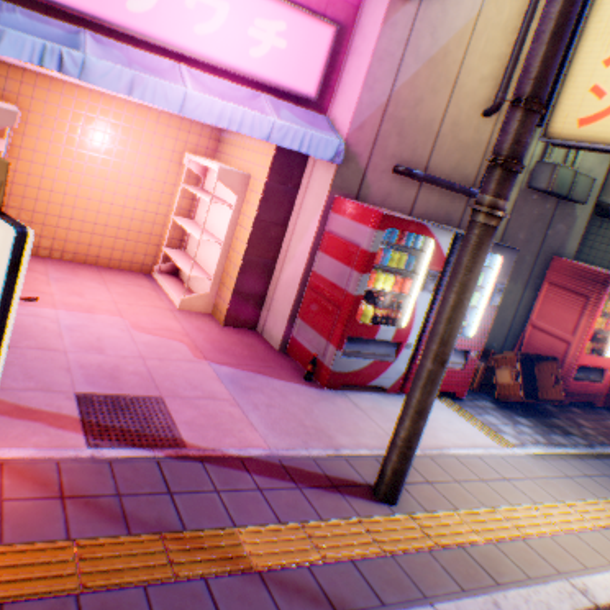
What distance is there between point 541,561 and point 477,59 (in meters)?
5.51

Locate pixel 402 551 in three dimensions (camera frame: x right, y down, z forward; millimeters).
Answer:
(628, 1632, 3977)

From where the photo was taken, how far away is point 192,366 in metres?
5.53

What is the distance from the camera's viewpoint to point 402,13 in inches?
231

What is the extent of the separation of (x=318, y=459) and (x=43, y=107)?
5.60 meters

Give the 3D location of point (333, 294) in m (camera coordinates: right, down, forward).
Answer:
(0.30, -0.16, 6.12)

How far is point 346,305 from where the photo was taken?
19.4 feet

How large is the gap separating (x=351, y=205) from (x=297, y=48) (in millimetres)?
1954

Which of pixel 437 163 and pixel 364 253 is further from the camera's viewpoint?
pixel 437 163

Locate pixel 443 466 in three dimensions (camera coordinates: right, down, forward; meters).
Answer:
(1.26, 1.46, 5.40)

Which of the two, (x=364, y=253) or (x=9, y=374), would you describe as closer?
(x=9, y=374)

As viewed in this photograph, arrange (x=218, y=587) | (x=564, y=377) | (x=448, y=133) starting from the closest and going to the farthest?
(x=218, y=587) < (x=448, y=133) < (x=564, y=377)

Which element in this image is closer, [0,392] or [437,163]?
[0,392]

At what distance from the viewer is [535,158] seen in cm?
786

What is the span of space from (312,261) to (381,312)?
103 cm

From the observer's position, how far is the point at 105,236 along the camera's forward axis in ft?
24.7

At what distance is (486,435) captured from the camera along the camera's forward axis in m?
6.53

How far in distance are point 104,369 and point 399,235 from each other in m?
3.47

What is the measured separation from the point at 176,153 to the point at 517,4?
5.06 metres

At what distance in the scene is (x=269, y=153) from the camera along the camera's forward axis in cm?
648

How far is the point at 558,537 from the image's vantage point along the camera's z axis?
4.93 metres

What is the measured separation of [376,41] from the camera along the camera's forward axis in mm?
5823

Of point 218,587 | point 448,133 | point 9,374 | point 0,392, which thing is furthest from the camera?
point 448,133
